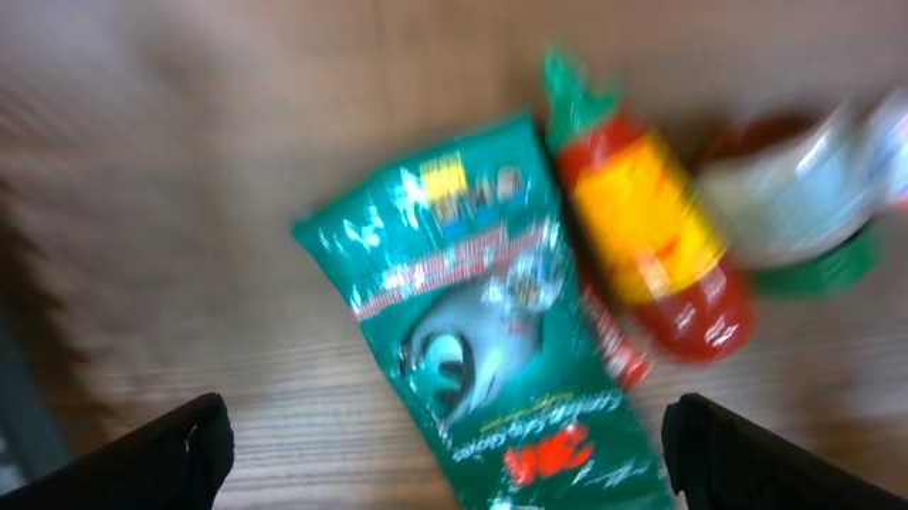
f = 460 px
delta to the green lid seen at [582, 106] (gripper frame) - Right by 6.4 cm / up by 3.8 cm / forward by 16.6 cm
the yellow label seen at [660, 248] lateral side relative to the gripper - Right
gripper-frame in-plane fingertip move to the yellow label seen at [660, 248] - Right by 10.3 cm / down by 2.6 cm
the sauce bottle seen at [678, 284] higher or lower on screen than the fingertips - Higher
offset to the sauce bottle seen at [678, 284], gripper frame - Right by 11.3 cm / down by 4.2 cm / forward by 13.1 cm
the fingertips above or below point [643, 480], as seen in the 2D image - Above
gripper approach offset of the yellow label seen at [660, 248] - 13.7 cm
